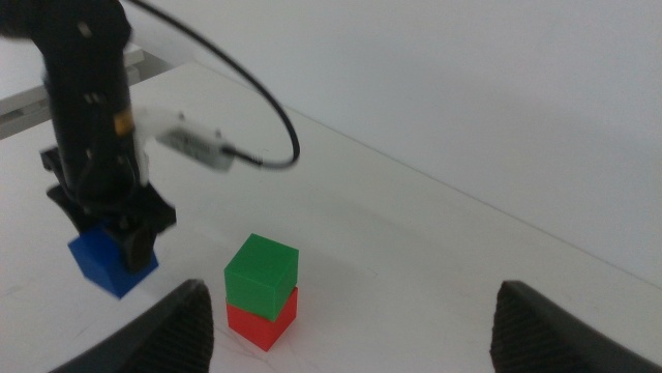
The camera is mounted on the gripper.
The red cube near column 261, row 331 is the target. How far do I shift sideways and vertically to align? Report lengths in inches.
3.0 inches left, then 8.6 inches down

State whether the green cube near column 263, row 267 appears left or right of the gripper.
left

Teleop check — nudging the hand 5 inches forward, would it still be short of the red cube near column 261, row 331?
yes

Report the distance the green cube near column 263, row 267 lies ahead of the fingertips along the gripper's heading. Report lengths in inches.
10.5 inches

